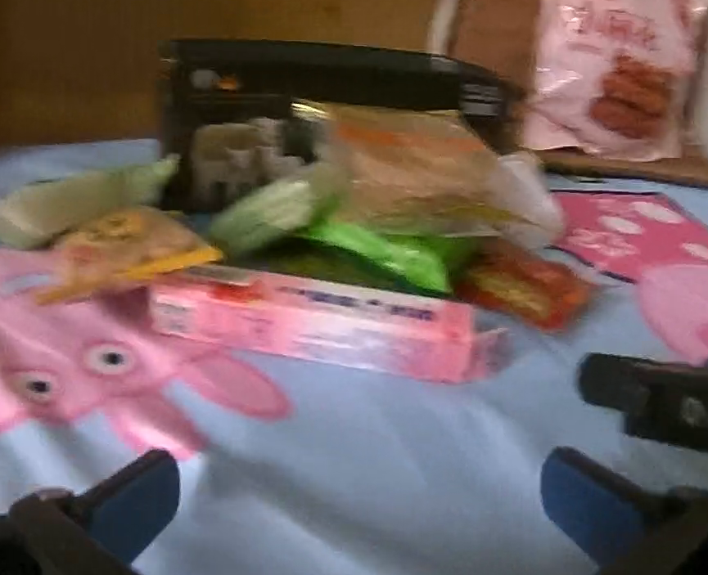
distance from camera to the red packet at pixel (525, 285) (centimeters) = 25.9
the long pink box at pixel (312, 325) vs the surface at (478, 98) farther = surface at (478, 98)
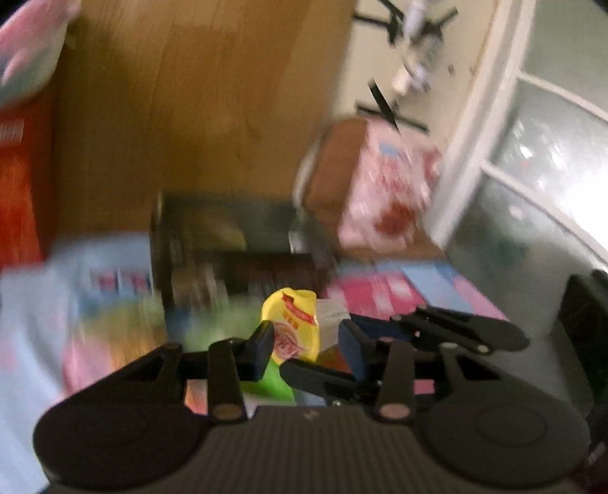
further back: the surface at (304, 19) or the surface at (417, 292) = surface at (417, 292)
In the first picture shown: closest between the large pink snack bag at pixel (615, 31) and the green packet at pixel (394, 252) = green packet
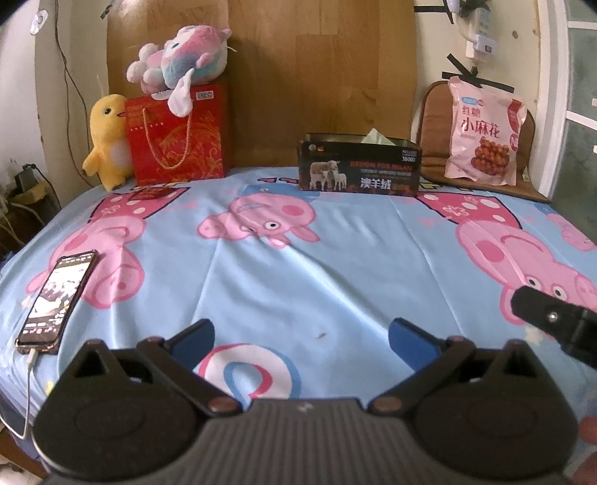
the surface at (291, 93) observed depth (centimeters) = 51.7
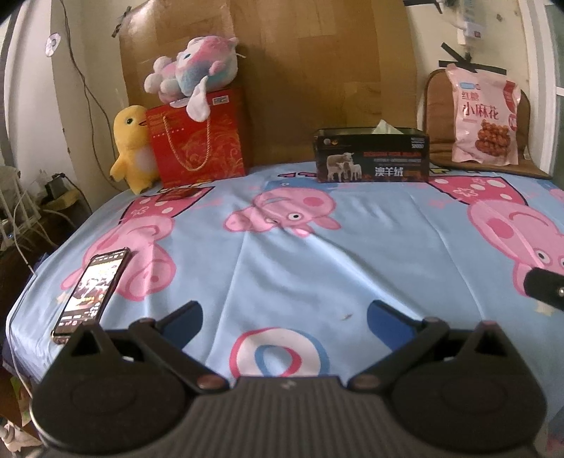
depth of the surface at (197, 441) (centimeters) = 3.9
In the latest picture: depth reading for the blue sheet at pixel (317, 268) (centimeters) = 24.8
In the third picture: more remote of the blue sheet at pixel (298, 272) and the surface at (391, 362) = blue sheet at pixel (298, 272)
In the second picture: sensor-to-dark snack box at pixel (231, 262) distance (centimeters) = 26.0
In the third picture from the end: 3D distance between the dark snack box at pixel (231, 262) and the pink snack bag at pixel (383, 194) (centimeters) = 31.1
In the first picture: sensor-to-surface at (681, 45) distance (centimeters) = 49.3
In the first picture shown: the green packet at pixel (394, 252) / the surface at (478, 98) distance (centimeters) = 13.7
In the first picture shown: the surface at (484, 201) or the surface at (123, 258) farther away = surface at (484, 201)
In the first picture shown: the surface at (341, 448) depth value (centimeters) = 17.9
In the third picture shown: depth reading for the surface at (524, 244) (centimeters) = 30.2
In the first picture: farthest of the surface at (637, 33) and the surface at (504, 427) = surface at (637, 33)
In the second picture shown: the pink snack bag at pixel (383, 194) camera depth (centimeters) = 46.7
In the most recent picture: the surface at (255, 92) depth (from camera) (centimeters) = 53.3
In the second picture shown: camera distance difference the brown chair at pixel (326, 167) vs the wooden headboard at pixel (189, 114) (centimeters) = 16.5
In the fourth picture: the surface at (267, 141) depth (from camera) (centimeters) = 59.4
